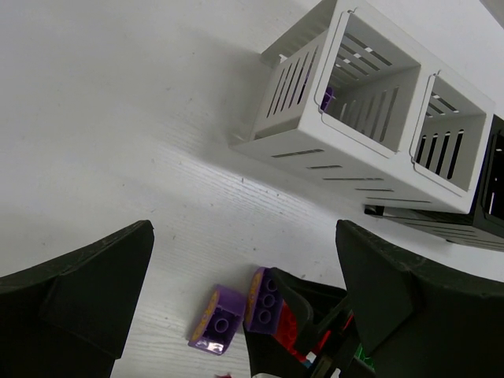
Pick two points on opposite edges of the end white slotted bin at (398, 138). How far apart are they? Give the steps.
Real span: about 22.6 cm
Edges: (263, 60), (483, 152)
Span in pixels = sqrt((483 - 263)^2 + (152 - 60)^2) = 238 px
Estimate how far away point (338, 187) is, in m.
0.33
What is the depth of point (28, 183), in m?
0.24
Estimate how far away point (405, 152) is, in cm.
23.2
